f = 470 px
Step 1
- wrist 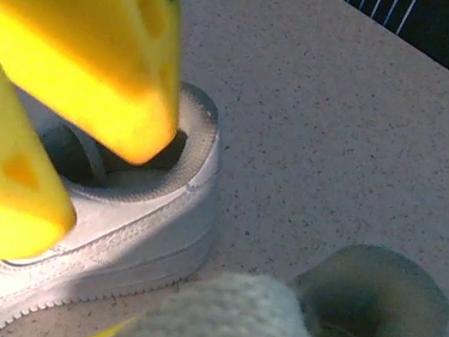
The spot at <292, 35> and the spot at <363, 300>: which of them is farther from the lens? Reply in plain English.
In this photo, of the spot at <292, 35> and the spot at <363, 300>, the more distant one is the spot at <292, 35>.

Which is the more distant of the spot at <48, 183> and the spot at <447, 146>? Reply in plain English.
Of the pair the spot at <48, 183> and the spot at <447, 146>, the one farther out is the spot at <447, 146>.

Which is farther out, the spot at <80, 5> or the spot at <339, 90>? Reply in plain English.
Of the spot at <80, 5> and the spot at <339, 90>, the one with the larger depth is the spot at <339, 90>.

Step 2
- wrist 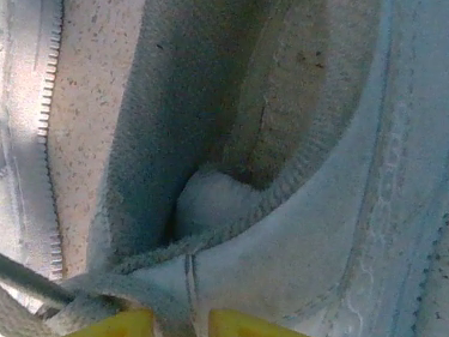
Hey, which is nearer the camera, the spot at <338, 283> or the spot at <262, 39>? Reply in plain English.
Between the spot at <338, 283> and the spot at <262, 39>, the lens is nearest to the spot at <338, 283>.

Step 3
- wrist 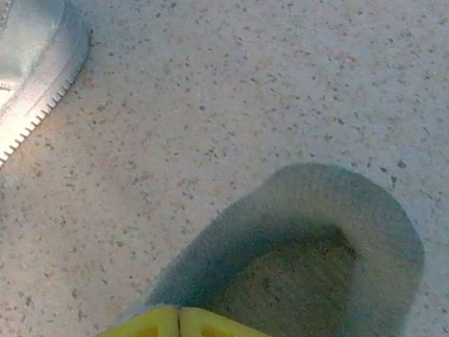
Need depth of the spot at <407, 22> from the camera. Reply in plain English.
The spot at <407, 22> has a depth from the camera of 27.6 cm.

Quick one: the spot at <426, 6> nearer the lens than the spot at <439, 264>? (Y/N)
N.

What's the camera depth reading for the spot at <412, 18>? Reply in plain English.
The camera sees the spot at <412, 18> at a depth of 27.7 cm.

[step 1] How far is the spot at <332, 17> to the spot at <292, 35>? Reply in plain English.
As the crow flies, the spot at <332, 17> to the spot at <292, 35> is 6.6 cm.

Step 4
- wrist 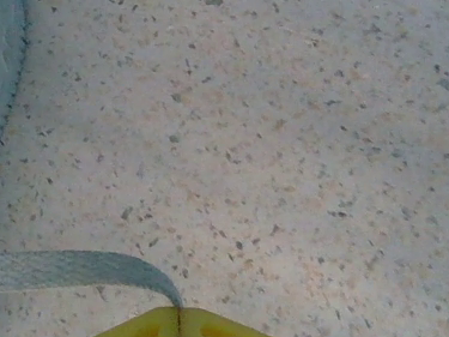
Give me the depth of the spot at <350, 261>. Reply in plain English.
The distance from the camera to the spot at <350, 261> is 19.6 cm.

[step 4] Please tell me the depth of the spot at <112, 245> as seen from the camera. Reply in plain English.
The spot at <112, 245> lies at roughly 18.9 cm from the camera.

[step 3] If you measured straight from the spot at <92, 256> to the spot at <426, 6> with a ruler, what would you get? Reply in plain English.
The actual distance between the spot at <92, 256> and the spot at <426, 6> is close to 23.5 cm.

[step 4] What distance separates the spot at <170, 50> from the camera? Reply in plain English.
The image puts the spot at <170, 50> at a depth of 19.6 cm.

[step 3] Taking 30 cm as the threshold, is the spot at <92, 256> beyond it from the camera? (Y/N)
N.

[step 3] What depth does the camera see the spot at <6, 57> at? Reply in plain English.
The spot at <6, 57> appears at a camera distance of 23.1 cm.

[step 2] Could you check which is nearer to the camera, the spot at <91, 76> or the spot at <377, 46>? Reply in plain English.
In the depth comparison of the spot at <91, 76> and the spot at <377, 46>, the closer one is the spot at <377, 46>.

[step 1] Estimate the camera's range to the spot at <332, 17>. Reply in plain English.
Seen from the camera, the spot at <332, 17> lies at a depth of 53.4 cm.

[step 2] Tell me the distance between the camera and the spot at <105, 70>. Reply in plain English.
The spot at <105, 70> is at a depth of 25.5 cm.

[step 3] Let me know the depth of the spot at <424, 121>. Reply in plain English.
The spot at <424, 121> appears at a camera distance of 25.4 cm.

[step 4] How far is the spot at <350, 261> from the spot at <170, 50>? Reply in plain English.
Measured in 3D, the distance from the spot at <350, 261> to the spot at <170, 50> is 11.4 cm.

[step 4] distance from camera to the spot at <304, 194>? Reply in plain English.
The estimated depth of the spot at <304, 194> from the camera is 19.6 cm.

